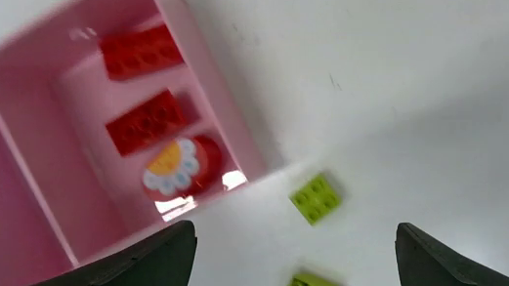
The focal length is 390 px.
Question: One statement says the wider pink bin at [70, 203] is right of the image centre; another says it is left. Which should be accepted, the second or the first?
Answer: the second

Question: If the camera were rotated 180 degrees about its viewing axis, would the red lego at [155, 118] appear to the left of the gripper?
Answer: no

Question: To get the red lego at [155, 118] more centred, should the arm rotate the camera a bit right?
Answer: no

